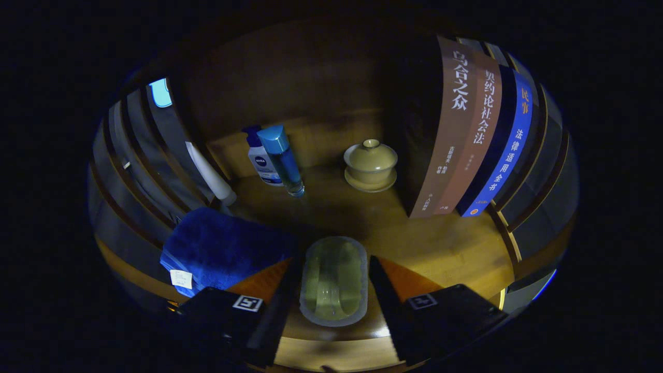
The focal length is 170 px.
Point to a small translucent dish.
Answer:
(334, 280)

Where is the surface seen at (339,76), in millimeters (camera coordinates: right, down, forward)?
(5, -206, 201)

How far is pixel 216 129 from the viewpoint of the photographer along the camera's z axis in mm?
249

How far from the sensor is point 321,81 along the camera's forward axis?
0.679 ft

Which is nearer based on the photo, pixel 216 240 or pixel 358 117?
pixel 216 240

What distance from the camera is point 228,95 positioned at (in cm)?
20.0

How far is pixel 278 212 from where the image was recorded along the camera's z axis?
27.0 cm

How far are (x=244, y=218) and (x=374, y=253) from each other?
225mm

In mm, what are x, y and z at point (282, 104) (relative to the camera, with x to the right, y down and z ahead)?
(-89, -168, 235)

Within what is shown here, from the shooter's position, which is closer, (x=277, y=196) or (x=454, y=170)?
(x=454, y=170)

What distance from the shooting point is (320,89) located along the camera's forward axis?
21.8 centimetres

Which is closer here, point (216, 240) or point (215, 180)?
point (216, 240)

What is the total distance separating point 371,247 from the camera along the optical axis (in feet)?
0.675

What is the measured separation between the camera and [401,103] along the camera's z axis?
0.639ft

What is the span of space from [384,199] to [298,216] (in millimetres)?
138

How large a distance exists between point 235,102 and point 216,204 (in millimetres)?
233

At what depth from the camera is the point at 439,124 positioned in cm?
11.2

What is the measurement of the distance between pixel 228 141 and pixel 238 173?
0.325 ft
